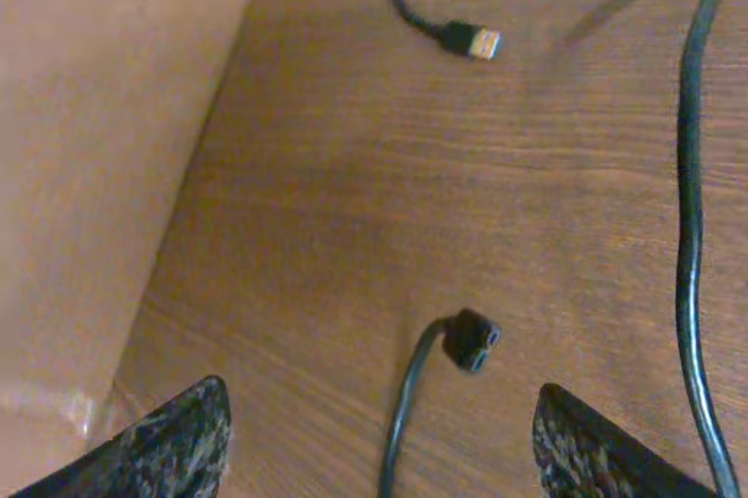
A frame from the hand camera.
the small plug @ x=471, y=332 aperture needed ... 22 mm.
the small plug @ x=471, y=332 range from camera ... 204 mm.
